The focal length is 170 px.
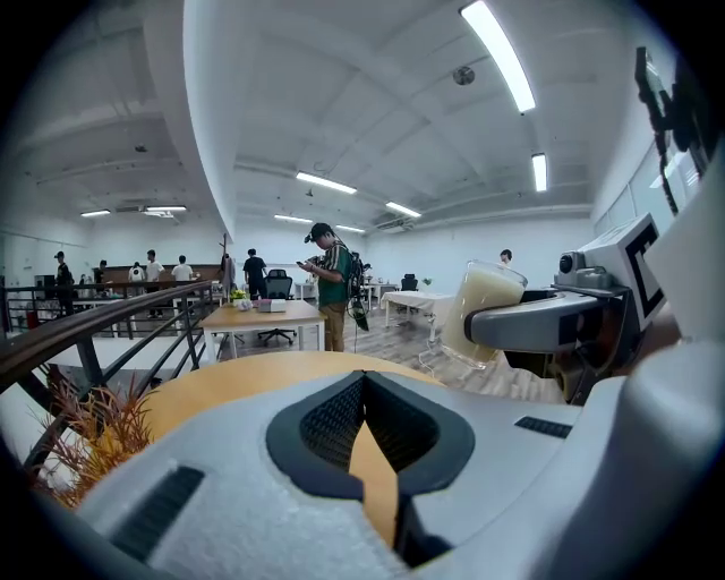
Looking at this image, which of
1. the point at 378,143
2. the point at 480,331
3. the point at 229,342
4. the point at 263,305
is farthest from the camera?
the point at 378,143

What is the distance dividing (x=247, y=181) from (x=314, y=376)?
5165 mm

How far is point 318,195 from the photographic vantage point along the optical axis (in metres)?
4.781

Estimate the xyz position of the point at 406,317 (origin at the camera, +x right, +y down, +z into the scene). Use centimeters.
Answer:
(116.6, 80.0, 448.1)

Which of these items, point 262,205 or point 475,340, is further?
point 262,205

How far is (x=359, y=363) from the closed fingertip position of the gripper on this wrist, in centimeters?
61.9

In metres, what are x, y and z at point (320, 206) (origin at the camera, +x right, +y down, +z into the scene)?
(-1.485, -2.839, 5.546)

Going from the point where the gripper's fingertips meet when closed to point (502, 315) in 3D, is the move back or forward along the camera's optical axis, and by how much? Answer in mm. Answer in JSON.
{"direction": "back", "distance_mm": 24}

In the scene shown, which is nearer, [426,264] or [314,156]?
[314,156]

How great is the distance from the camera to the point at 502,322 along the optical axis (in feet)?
0.280

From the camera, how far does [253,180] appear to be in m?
3.580

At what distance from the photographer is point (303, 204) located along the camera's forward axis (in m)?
5.315

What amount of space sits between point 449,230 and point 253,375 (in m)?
5.940

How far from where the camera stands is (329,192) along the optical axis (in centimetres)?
460.7

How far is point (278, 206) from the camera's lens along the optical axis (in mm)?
5003

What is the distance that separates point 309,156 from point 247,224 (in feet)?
12.673

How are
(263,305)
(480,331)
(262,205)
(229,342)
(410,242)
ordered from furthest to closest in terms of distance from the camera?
1. (410,242)
2. (262,205)
3. (229,342)
4. (263,305)
5. (480,331)

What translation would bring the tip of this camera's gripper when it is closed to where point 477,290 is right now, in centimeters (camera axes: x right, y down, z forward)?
(7.7, -5.2, 0.4)

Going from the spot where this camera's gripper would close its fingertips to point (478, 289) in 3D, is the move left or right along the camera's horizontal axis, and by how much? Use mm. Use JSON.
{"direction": "right", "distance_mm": 78}

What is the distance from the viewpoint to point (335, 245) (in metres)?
1.542

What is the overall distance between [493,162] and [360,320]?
4.522 metres

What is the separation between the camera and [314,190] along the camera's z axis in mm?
4479

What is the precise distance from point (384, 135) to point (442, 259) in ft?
12.898

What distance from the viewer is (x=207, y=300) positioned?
2158 millimetres

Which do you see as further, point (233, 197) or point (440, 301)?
point (233, 197)

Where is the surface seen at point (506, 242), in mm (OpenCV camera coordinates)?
(3832, -1201, 3685)

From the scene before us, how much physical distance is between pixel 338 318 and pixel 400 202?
5.201 metres
